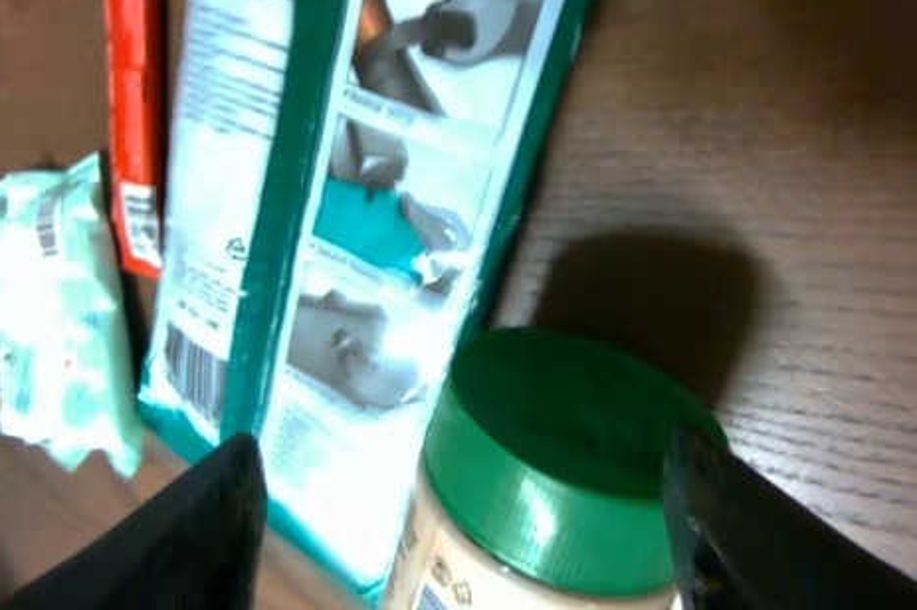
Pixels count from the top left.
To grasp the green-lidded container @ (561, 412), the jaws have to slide right.
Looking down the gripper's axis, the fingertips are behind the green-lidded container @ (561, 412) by 4.1 centimeters.
